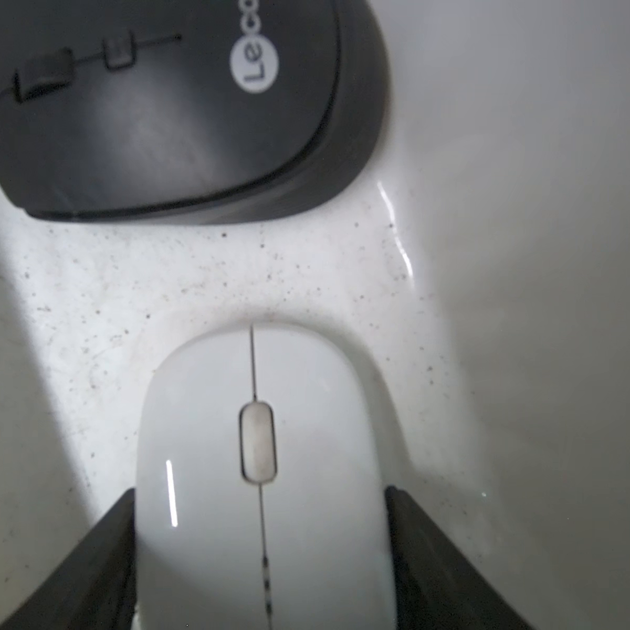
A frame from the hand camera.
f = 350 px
Prompt: Need the left-right offset of the white logo wrt the fingertips. [centimeters]
Response: left: 0.4 cm

Prompt: In your own frame, how far and which ways do you need to move to touch the black mouse near (173, 110)? [centimeters]
Response: left: 2.0 cm, up: 9.0 cm and forward: 2.0 cm

Prompt: How far am I from the white mouse near (264, 549), measured at the fingertips? [centimeters]
Response: 2.2 cm

Prompt: How far in front of the end effector tip, along its axis, is the white logo? [centimeters]
Response: 2.2 cm

